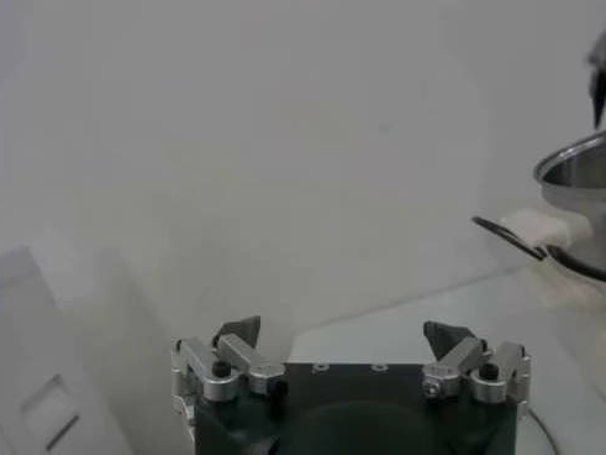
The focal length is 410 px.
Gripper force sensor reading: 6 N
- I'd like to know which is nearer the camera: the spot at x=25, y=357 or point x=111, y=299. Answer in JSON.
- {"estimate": "spot at x=25, y=357"}
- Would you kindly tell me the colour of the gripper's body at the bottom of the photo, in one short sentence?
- The gripper's body is black.
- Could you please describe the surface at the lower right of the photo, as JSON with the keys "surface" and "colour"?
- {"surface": "flat, smooth surface against a wall", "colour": "white"}
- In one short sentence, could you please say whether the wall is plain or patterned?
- The wall looks plain, with no clear pattern.
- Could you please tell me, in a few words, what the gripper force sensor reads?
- It reads 6 N.
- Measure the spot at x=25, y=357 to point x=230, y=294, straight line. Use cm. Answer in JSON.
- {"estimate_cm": 29.2}
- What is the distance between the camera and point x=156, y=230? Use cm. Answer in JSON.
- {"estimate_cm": 67.8}
